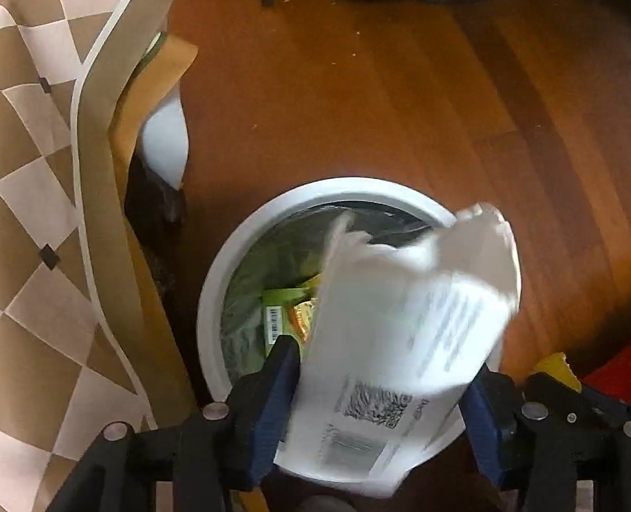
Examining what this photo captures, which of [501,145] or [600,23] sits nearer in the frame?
[501,145]

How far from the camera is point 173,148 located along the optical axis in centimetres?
37.1

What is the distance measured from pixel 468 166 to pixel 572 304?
0.353 metres

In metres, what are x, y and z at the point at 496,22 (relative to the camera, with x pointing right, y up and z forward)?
(0.409, 0.567, 0.633)

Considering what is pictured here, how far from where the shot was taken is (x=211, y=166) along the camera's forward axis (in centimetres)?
55.4

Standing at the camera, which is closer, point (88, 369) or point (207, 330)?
point (88, 369)

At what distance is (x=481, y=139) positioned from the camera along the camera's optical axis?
592 mm

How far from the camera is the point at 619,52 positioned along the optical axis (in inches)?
26.52

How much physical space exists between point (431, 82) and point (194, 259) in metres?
0.531

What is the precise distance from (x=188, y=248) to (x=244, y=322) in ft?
0.828

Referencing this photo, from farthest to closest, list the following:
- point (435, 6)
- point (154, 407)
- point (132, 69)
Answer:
point (435, 6), point (132, 69), point (154, 407)

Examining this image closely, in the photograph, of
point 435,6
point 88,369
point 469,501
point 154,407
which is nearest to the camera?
point 88,369

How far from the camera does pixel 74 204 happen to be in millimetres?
187

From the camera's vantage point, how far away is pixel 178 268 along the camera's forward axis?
533 millimetres

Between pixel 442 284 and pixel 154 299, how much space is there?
0.251 meters

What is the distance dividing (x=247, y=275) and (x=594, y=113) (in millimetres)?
886

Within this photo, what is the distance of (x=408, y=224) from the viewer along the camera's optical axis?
30.2 centimetres

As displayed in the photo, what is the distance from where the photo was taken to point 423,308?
0.079 meters

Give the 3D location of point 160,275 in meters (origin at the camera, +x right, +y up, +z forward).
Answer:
(-0.242, -0.030, 0.515)

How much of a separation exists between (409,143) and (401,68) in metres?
0.163

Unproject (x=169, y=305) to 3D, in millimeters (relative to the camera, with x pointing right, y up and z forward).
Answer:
(-232, -78, 526)

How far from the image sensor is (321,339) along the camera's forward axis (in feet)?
0.306

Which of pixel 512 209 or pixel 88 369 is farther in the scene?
pixel 512 209
